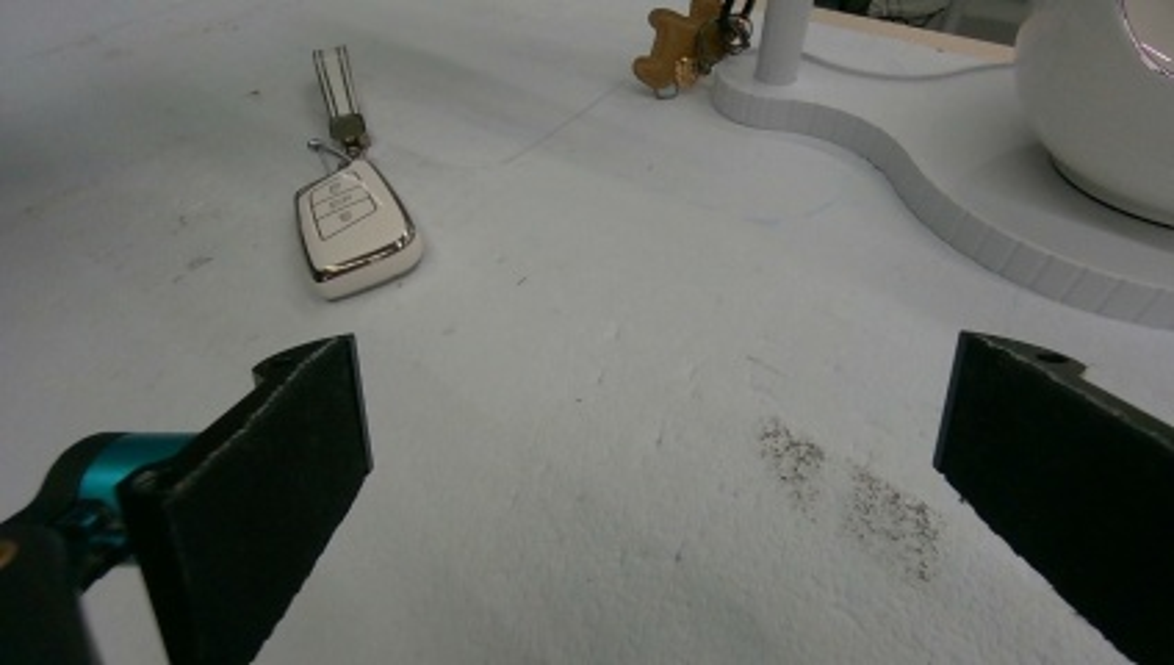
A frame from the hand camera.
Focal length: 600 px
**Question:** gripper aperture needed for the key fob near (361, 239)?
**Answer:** 0.037 metres

